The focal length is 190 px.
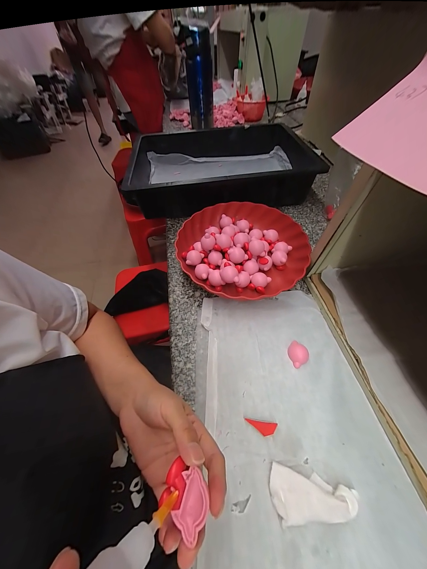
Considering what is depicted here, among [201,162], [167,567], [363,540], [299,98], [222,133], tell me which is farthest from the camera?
[299,98]

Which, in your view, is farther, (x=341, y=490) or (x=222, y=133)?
(x=222, y=133)

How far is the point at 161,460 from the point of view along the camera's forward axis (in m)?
0.181

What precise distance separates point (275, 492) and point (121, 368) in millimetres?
212

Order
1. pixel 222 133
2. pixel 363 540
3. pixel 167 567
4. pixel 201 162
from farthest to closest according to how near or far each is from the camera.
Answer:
pixel 201 162
pixel 222 133
pixel 167 567
pixel 363 540

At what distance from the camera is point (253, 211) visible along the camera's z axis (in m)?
0.423

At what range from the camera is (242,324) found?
306mm

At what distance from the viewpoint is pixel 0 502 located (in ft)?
0.418

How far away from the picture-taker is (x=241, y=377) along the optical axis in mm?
263

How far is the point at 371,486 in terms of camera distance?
0.200m

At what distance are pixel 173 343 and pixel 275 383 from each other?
6.23 inches

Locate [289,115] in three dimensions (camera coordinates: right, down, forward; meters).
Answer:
(0.386, -0.852, 0.952)

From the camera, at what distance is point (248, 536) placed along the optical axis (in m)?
0.186

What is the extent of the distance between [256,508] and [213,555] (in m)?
0.052

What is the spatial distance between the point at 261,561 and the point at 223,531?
0.039 m

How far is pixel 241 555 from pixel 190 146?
81.7 centimetres

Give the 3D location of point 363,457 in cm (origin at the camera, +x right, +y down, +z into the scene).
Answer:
(16.9, 19.5, 21.3)

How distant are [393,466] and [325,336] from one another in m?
0.150

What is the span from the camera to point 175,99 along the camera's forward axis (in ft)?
4.024

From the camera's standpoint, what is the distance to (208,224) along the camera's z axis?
421 mm

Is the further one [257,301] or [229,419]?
[257,301]

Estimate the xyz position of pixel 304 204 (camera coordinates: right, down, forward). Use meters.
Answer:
(0.237, -0.208, 0.493)
